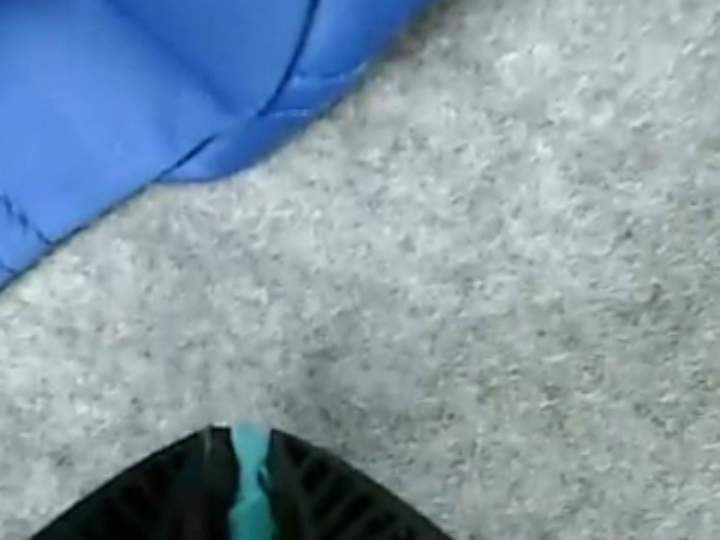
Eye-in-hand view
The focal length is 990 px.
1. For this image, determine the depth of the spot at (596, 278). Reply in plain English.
I'd say 14.3 cm.
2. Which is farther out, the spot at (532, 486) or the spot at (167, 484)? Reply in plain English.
I think the spot at (532, 486).
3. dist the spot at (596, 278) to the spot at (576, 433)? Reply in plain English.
About 2.5 cm, straight-line.
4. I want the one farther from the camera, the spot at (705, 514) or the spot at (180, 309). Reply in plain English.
It would be the spot at (705, 514).
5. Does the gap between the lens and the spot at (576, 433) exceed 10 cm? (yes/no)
yes
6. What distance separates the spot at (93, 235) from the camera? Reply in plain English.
It's about 13.2 cm away.
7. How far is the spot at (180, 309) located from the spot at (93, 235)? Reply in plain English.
Looks like 1.6 cm.
